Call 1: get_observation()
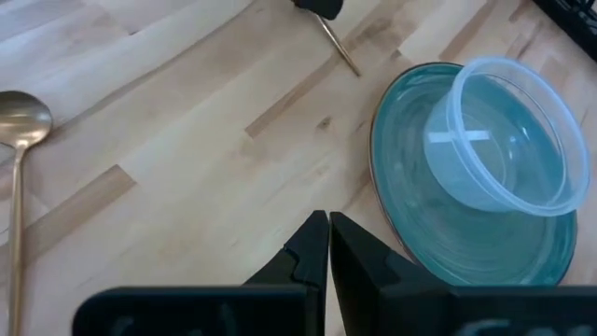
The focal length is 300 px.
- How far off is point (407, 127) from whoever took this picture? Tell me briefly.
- Point (407, 127) sits about 12.7 inches away.
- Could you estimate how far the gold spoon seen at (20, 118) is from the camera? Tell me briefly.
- Somewhere near 8.4 inches.
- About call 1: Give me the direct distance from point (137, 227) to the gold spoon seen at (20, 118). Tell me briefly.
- The distance is about 4.4 inches.
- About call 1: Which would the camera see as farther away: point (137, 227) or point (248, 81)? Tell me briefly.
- Probably point (248, 81).
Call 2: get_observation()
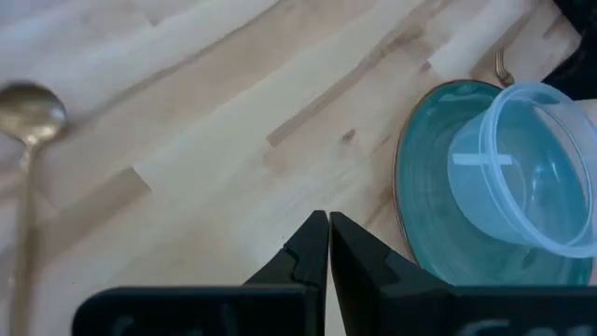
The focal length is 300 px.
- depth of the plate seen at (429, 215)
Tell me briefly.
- Roughly 11.4 inches from the viewpoint.
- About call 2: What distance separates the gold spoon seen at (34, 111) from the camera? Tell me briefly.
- That's 7.8 inches.
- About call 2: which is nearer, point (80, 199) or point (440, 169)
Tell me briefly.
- Point (80, 199), I think.
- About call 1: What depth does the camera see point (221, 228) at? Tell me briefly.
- Close to 9.5 inches.
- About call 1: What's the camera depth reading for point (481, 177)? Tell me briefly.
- Somewhere near 9.9 inches.
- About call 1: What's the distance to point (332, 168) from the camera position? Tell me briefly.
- Looks like 11.4 inches.
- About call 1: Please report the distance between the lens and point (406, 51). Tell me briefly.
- About 14.7 inches from the camera.
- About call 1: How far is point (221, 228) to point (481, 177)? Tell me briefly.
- My estimate is 8.6 inches.
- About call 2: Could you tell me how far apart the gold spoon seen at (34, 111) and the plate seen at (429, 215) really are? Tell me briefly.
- Best guess: 12.8 inches.
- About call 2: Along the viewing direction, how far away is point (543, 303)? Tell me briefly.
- About 1.4 inches.
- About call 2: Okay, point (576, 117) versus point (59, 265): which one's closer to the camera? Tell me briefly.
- Point (59, 265) is in front.
